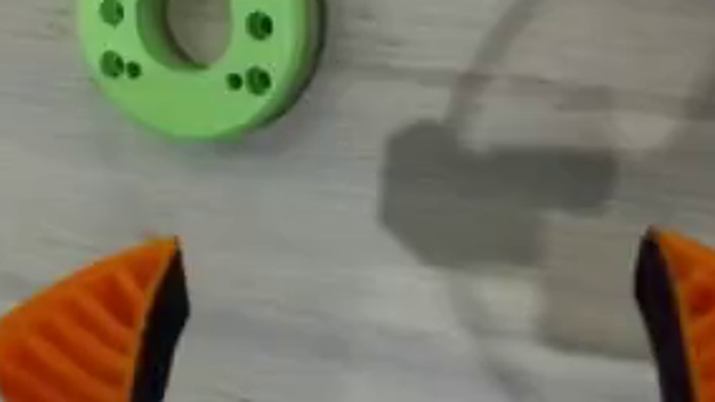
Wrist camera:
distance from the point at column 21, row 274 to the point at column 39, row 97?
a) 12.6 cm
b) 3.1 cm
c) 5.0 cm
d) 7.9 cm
d
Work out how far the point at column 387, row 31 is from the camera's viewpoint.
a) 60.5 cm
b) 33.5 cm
b
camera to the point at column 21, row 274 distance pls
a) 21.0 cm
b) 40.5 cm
b
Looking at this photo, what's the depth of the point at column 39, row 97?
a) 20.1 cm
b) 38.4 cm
b
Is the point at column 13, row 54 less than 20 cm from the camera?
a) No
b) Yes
a
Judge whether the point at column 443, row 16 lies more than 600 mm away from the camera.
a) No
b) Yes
a
